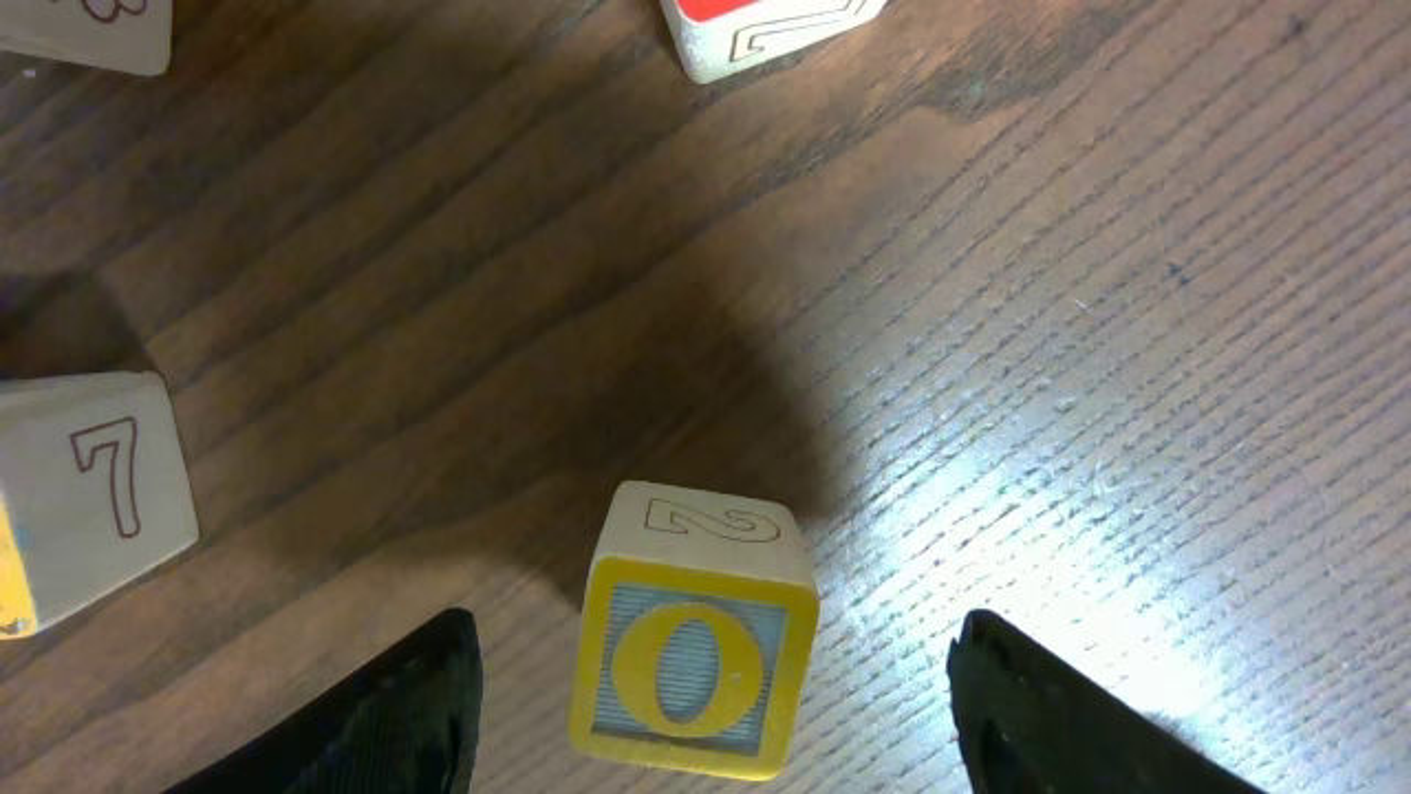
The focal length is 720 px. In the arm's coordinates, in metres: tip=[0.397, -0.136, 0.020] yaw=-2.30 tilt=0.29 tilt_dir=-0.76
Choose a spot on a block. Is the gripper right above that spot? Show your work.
Block: pixel (702, 594)
Going straight down, the gripper lands at: (702, 651)
Error right in the image ≈ 0.001 m
Error up in the image ≈ 0.010 m
Image right, in the arm's axes = (cos(yaw), sin(yaw)) = (cos(-2.30), sin(-2.30)) = (-0.666, -0.746)
Image up, in the arm's axes = (-sin(yaw), cos(yaw)) = (0.746, -0.666)
Move = error right × image right + error up × image up = 0.001 × (-0.666, -0.746) + 0.010 × (0.746, -0.666) = (0.007, -0.007) m
New position = tip + move = (0.397, -0.136) + (0.007, -0.007) = (0.404, -0.143) m
Distance to move = √(0.007² + (-0.007)²) = 0.010 m
Lined up (within 0.02 m)? 0.010 < 0.02, so yes
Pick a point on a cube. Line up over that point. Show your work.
Cube: pixel (733, 34)
Going straight down, the gripper lands at: (702, 651)
Error right in the image ≈ 0.004 m
Error up in the image ≈ 0.078 m
Image right, in the arm's axes = (cos(yaw), sin(yaw)) = (cos(-2.30), sin(-2.30)) = (-0.666, -0.746)
Image up, in the arm's axes = (-sin(yaw), cos(yaw)) = (0.746, -0.666)
Move = error right × image right + error up × image up = 0.004 × (-0.666, -0.746) + 0.078 × (0.746, -0.666) = (0.056, -0.055) m
New position = tip + move = (0.397, -0.136) + (0.056, -0.055) = (0.453, -0.191) m
Distance to move = √(0.056² + (-0.055)²) = 0.078 m
Already lined up (within 0.02 m)? 0.078 ≥ 0.02, so no
